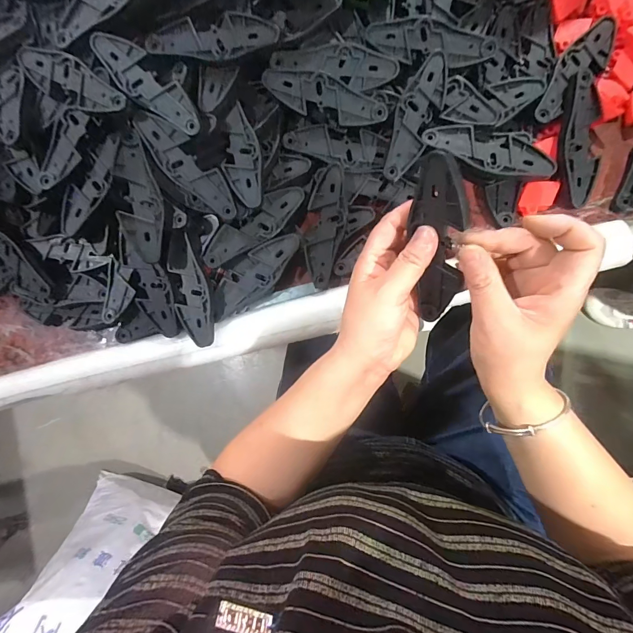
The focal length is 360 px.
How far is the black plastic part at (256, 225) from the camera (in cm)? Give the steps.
Endpoints: (205, 262), (304, 192)
True size ~ 12.9 cm
Apparent size = sqrt((304 - 205)**2 + (262 - 192)**2) = 121 px
Distance from the camera = focal length * true size / apparent size = 360 * 12.9 / 121 = 38.4 cm
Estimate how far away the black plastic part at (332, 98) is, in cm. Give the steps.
Endpoints: (261, 79), (388, 115)
True size ~ 13.3 cm
Apparent size = sqrt((388 - 261)**2 + (115 - 79)**2) = 132 px
Distance from the camera = focal length * true size / apparent size = 360 * 13.3 / 132 = 36.3 cm
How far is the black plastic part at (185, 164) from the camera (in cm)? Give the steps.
Endpoints: (141, 111), (231, 219)
True size ~ 14.0 cm
Apparent size = sqrt((231 - 141)**2 + (219 - 111)**2) = 141 px
Distance from the camera = focal length * true size / apparent size = 360 * 14.0 / 141 = 35.7 cm
